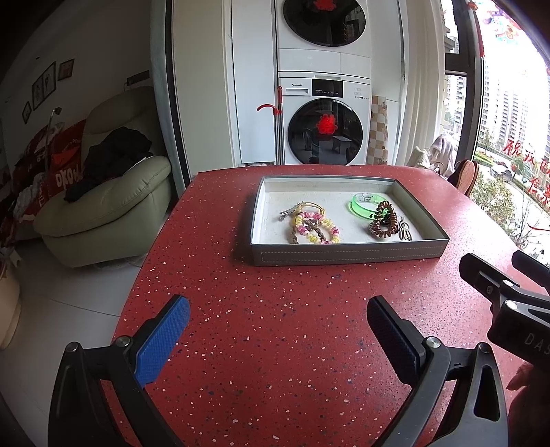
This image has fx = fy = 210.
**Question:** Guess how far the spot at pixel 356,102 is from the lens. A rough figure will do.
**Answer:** 1.08 metres

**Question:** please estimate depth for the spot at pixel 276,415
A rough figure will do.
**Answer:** 0.13 metres

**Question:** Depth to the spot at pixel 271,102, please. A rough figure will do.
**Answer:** 1.11 metres

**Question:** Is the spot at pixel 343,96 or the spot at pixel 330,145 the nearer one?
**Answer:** the spot at pixel 343,96

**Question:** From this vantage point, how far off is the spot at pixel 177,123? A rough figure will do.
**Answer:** 0.89 metres

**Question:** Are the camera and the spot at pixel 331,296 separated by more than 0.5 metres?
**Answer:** no

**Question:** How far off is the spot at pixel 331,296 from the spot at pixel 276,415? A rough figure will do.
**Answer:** 0.14 metres

